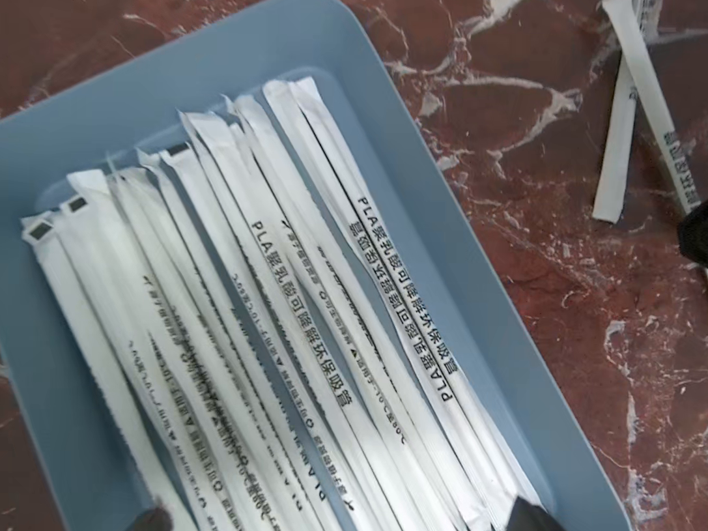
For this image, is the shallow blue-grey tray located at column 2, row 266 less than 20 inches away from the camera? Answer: yes
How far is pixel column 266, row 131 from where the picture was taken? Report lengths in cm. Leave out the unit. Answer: 21.9
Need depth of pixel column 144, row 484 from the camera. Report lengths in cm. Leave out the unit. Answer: 18.7
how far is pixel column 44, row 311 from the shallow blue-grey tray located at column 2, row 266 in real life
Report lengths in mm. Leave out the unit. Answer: 24
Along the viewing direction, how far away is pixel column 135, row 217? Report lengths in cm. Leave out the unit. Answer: 20.4
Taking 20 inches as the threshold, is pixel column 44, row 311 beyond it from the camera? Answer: no
